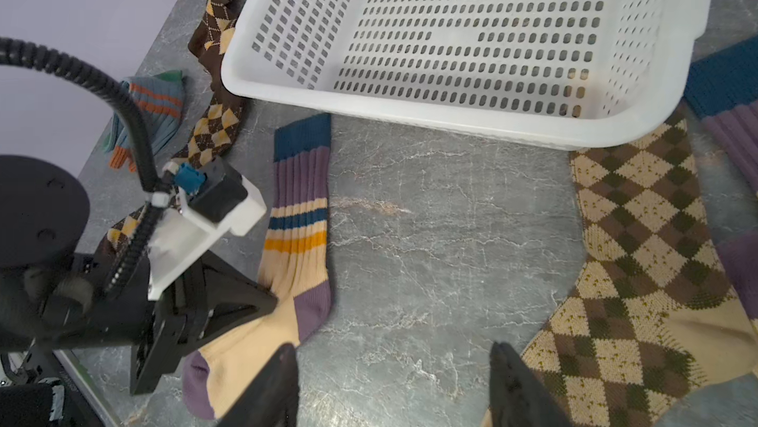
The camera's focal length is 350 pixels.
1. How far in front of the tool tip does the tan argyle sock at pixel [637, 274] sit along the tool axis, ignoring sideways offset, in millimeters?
The tan argyle sock at pixel [637, 274] is 114 mm ahead.
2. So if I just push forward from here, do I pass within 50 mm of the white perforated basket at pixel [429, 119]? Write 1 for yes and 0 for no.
1
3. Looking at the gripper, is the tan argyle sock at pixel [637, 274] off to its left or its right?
Right.
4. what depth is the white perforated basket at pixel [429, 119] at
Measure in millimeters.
I'd say 221 mm.
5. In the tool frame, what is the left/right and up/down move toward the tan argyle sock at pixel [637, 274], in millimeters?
To line the gripper up with the tan argyle sock at pixel [637, 274] in its own frame, it should move 157 mm right and 73 mm down.
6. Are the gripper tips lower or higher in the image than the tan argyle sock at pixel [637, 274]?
In the image, the gripper tips appear lower than the tan argyle sock at pixel [637, 274].
